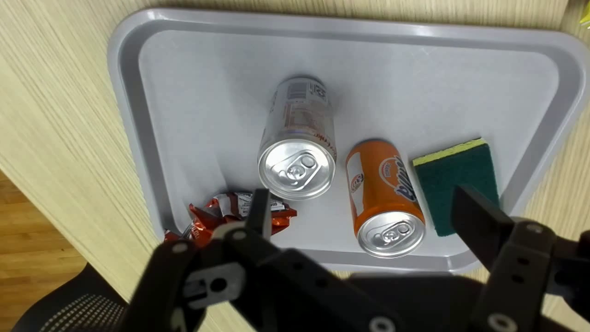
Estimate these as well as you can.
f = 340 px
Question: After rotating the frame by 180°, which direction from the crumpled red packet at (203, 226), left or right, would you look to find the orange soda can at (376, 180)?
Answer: left

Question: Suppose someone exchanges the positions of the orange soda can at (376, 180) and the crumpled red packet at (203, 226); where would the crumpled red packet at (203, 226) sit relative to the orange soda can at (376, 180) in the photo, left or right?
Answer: right

